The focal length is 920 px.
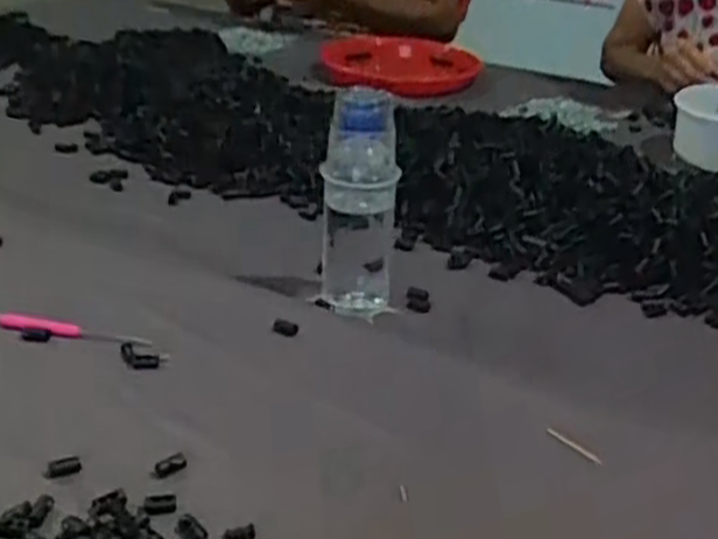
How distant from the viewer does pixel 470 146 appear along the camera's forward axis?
99.1 centimetres

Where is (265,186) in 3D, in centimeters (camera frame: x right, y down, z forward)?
(-10.4, -9.3, 102.7)

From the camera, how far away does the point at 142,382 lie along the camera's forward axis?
0.653 meters

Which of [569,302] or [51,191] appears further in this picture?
[51,191]

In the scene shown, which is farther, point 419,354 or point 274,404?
point 419,354

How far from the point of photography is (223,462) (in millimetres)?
601

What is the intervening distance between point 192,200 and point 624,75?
722 mm

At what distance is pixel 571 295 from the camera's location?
0.815m

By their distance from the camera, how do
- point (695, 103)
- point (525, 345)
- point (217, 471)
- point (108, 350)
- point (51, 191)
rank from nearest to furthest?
point (217, 471), point (108, 350), point (525, 345), point (51, 191), point (695, 103)

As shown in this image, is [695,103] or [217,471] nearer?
[217,471]

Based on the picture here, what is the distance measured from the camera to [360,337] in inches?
28.75

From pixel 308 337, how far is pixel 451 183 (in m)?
0.296

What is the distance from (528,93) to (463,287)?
52.8 centimetres

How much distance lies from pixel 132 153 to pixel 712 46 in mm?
843

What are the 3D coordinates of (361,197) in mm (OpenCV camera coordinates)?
(2, -57, 737)

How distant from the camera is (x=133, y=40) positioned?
52.34 inches

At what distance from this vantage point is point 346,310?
0.781m

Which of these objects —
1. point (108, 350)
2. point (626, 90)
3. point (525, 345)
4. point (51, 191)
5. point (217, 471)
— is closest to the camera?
point (217, 471)

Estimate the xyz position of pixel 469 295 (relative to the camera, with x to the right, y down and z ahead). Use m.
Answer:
(0.099, 0.024, 0.824)

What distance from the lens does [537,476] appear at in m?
0.656

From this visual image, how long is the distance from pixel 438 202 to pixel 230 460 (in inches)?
16.24

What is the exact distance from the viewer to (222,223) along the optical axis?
976 mm

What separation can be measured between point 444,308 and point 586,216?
0.185 m
